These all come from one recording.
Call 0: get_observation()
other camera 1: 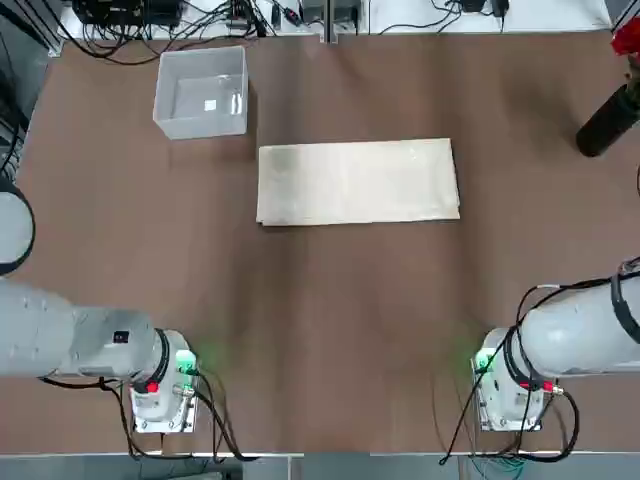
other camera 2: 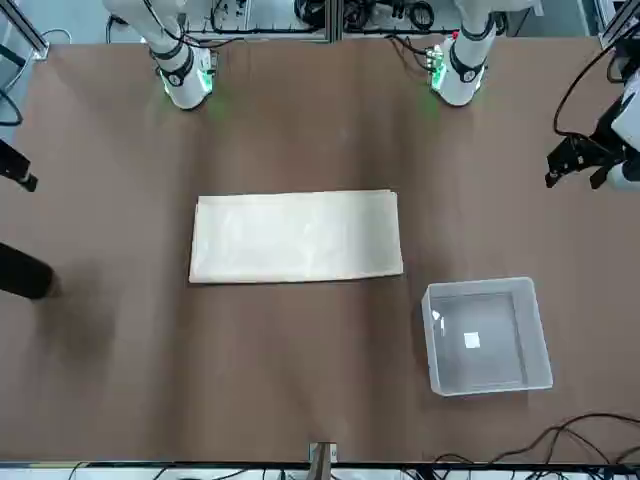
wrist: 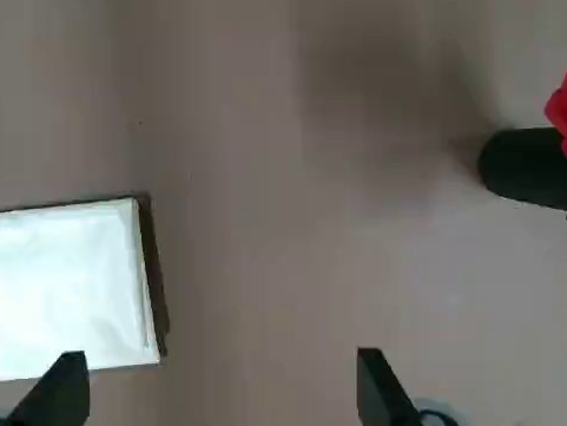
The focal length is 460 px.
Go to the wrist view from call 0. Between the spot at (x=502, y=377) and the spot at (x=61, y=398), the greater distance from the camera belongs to the spot at (x=502, y=377).
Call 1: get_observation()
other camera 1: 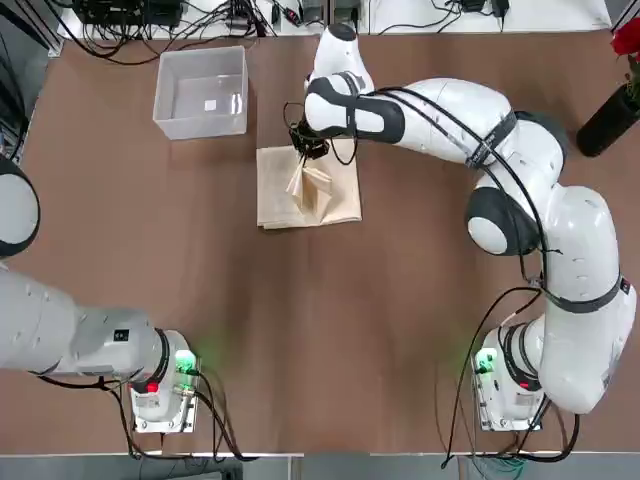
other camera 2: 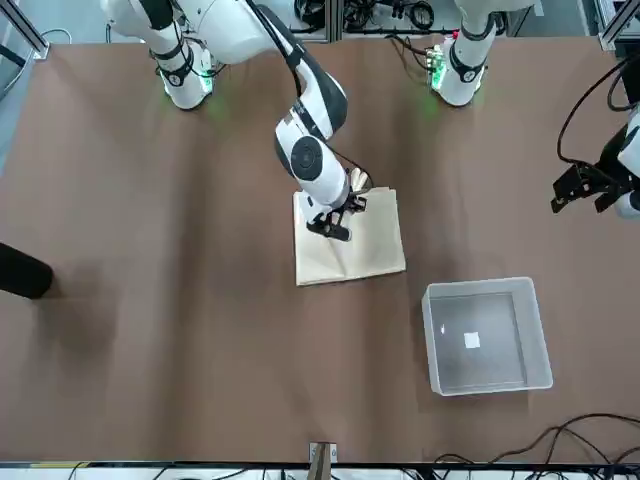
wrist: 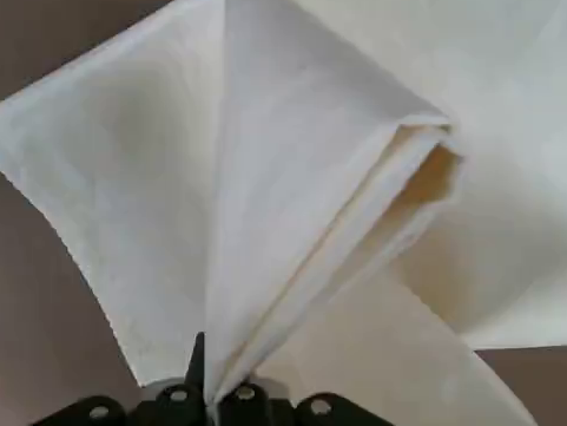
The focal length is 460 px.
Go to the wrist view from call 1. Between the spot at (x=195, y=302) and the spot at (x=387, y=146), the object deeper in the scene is the spot at (x=195, y=302).
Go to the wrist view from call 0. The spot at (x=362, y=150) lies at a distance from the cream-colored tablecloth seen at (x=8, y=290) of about 0.534 m.
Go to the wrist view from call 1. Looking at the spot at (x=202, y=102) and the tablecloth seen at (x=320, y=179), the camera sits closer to the tablecloth seen at (x=320, y=179).
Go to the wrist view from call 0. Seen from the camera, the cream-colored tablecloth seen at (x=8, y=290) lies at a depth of 0.623 m.
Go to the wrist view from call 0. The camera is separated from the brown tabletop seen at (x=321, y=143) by 0.626 m.
